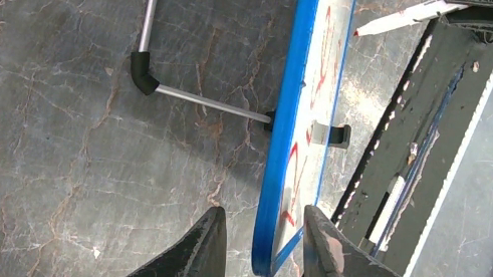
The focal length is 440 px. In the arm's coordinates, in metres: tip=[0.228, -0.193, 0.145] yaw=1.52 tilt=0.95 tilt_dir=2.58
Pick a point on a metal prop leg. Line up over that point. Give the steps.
Metal prop leg: at (145, 80)
Where the gripper would land: (263, 216)
Offset right in the image ≈ 0.005 m, ignoring height (the point only appears left of the landing spot because of the viewpoint)
Offset up in the image ≈ 0.057 m
Image right, in the arm's axes = (cos(yaw), sin(yaw)) = (cos(1.52), sin(1.52)) = (0.051, 0.999)
Image up, in the arm's axes = (-sin(yaw), cos(yaw)) = (-0.999, 0.051)
Move = offset right × image right + offset up × image up = 0.005 × (0.051, 0.999) + 0.057 × (-0.999, 0.051) = (-0.057, 0.008) m
New position = tip + move = (0.228, -0.193) + (-0.057, 0.008) = (0.171, -0.185) m
Distance to move = √((-0.057)² + 0.008²) = 0.058 m
Lined up before moving (within 0.02 m)? 0.058 ≥ 0.02, so no
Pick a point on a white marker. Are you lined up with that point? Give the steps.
White marker: at (423, 12)
Where the gripper would land: (263, 216)
Offset right in the image ≈ 0.128 m
Offset up in the image ≈ 0.093 m
Image right, in the arm's axes = (cos(yaw), sin(yaw)) = (cos(1.52), sin(1.52)) = (0.051, 0.999)
Image up, in the arm's axes = (-sin(yaw), cos(yaw)) = (-0.999, 0.051)
Move = offset right × image right + offset up × image up = 0.128 × (0.051, 0.999) + 0.093 × (-0.999, 0.051) = (-0.086, 0.133) m
New position = tip + move = (0.228, -0.193) + (-0.086, 0.133) = (0.142, -0.060) m
Distance to move = √((-0.086)² + 0.133²) = 0.158 m
Lined up (within 0.02 m)? 0.158 ≥ 0.02, so no
